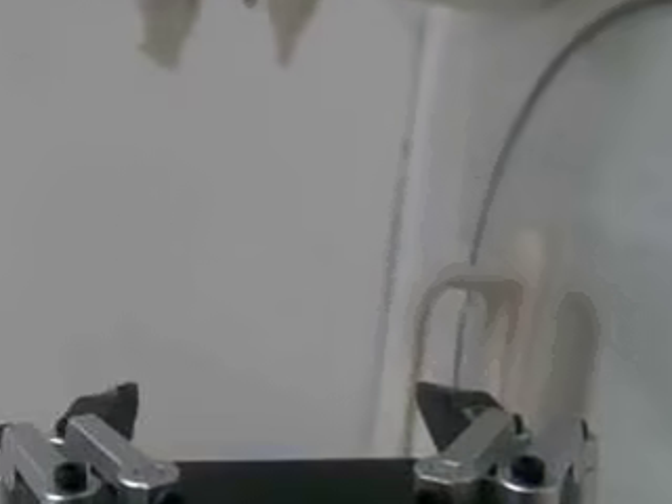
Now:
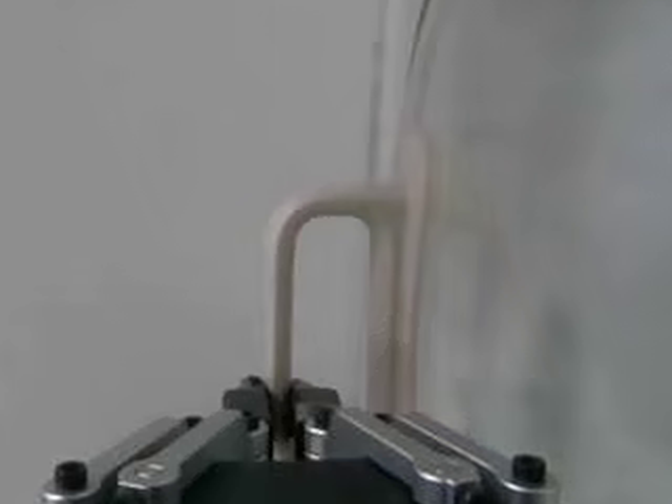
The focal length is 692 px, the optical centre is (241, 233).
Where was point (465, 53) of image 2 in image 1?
[483, 172]
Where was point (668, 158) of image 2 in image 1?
[634, 295]
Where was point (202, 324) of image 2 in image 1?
[225, 384]
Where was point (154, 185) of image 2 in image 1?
[192, 253]
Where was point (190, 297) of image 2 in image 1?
[215, 357]
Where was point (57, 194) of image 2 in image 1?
[104, 253]
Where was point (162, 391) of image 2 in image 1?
[182, 444]
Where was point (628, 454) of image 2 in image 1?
out of view
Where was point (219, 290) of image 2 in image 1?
[243, 354]
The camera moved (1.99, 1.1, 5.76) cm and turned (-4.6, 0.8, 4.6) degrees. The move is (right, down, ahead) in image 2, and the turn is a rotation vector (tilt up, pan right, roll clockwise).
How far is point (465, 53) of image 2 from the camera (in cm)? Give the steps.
Same point in image 1: (483, 172)
Lens distortion: small
Corrected for the turn = (483, 172) rotated by (4.6, -0.8, -4.6) degrees = (467, 97)
Parallax in y = 97 - 53 = 44 px
Pixels from centre = 97 - 233 = -136 px
Depth = (focal length * move down - pixels from centre * move ahead) / parallax = (692 * 1.1 - (-136) * 5.76) / 44 = (761.2 - (-783.36)) / 44 = 1544.56 / 44 = 35.1 cm
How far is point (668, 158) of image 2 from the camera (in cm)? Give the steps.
Same point in image 1: (634, 295)
Lens distortion: small
Corrected for the turn = (634, 295) rotated by (4.6, -0.8, -4.6) degrees = (622, 208)
Parallax in y = 208 - 158 = 50 px
Pixels from centre = 208 - 233 = -25 px
Depth = (focal length * move down - pixels from centre * move ahead) / parallax = (692 * 1.1 - (-25) * 5.76) / 50 = (761.2 - (-144)) / 50 = 905.2 / 50 = 18.1 cm
